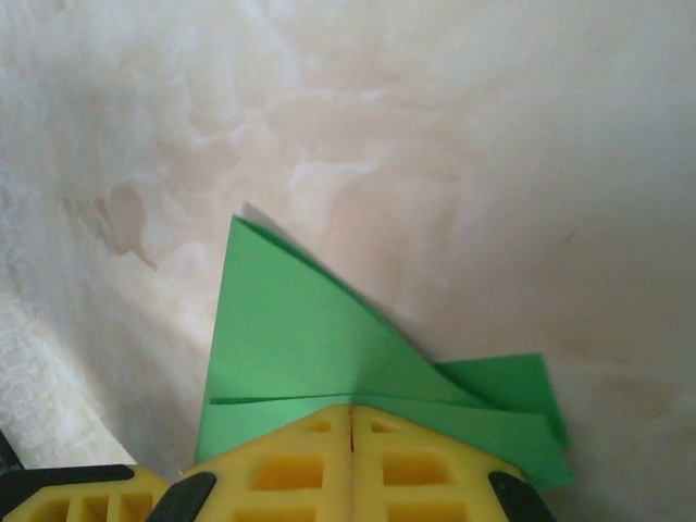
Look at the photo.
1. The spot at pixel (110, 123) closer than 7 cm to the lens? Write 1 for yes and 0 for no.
0
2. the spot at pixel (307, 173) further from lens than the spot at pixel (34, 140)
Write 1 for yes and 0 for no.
0
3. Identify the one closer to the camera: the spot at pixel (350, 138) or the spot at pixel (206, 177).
The spot at pixel (350, 138).
